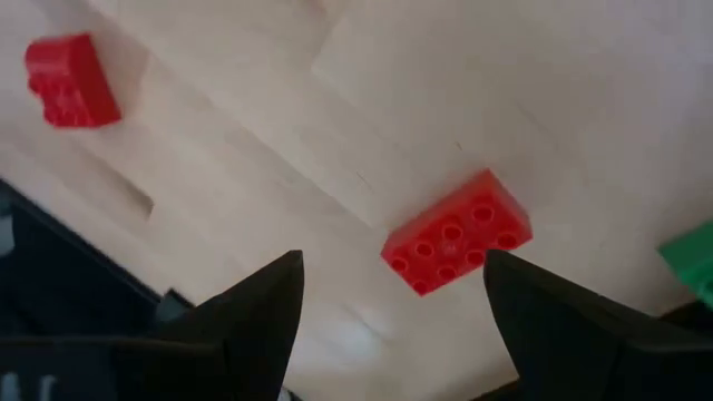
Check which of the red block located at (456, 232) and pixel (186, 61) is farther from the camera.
pixel (186, 61)
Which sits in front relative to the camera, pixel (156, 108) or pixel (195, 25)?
pixel (195, 25)
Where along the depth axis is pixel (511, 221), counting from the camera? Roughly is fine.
142 millimeters
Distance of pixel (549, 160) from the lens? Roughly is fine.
146 millimeters
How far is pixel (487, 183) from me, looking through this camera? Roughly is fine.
149 millimeters
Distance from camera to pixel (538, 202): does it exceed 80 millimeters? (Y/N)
Y
